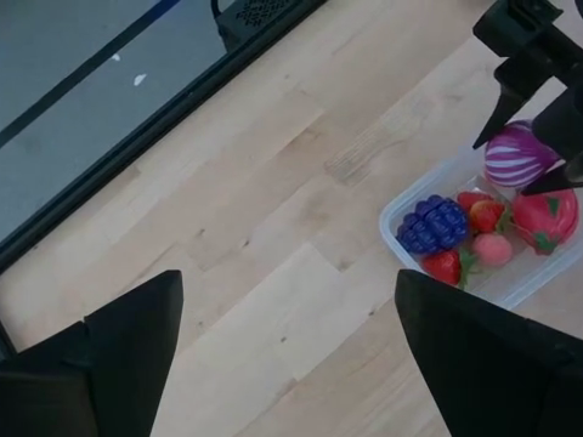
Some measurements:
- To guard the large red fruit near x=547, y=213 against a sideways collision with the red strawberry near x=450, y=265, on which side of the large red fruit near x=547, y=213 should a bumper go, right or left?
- Left.
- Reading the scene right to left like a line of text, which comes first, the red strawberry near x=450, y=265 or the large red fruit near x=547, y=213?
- The large red fruit.
